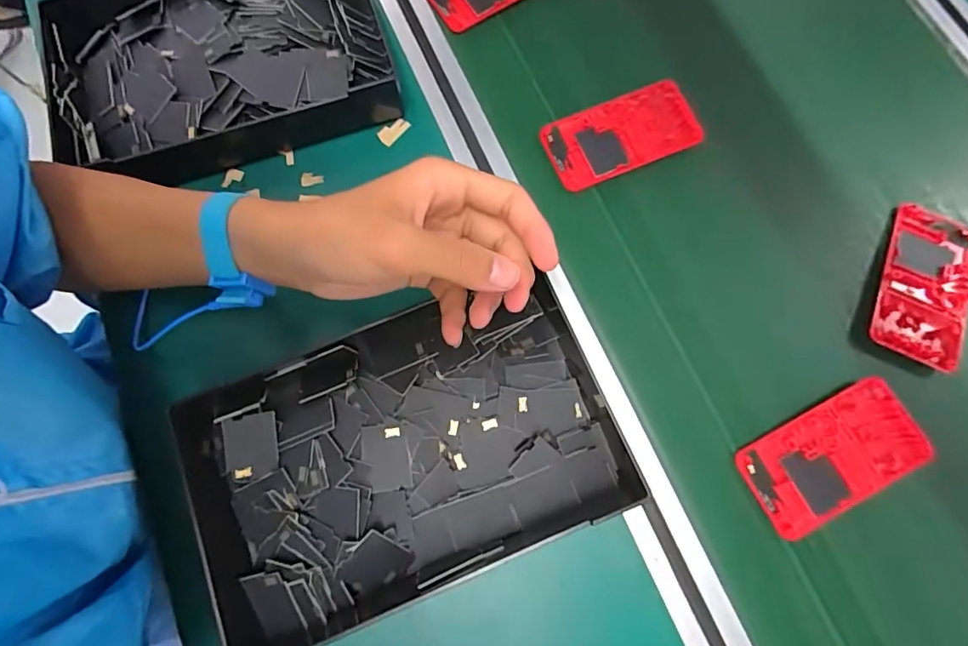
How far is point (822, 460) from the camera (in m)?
0.336
